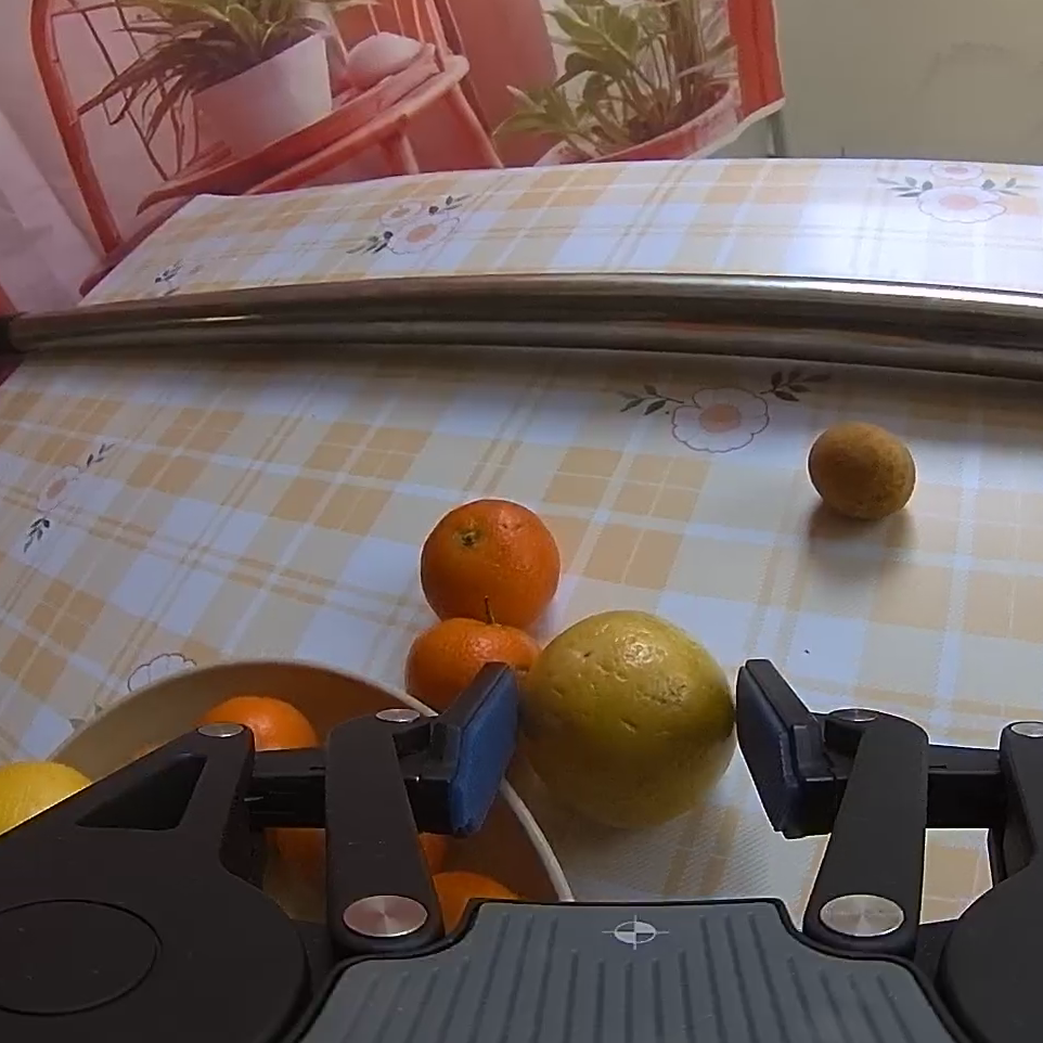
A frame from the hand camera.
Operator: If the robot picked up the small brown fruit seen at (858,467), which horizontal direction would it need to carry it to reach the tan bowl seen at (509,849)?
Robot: left
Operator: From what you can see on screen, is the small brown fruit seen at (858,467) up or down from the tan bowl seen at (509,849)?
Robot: up
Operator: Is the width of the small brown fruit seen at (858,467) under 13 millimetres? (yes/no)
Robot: no
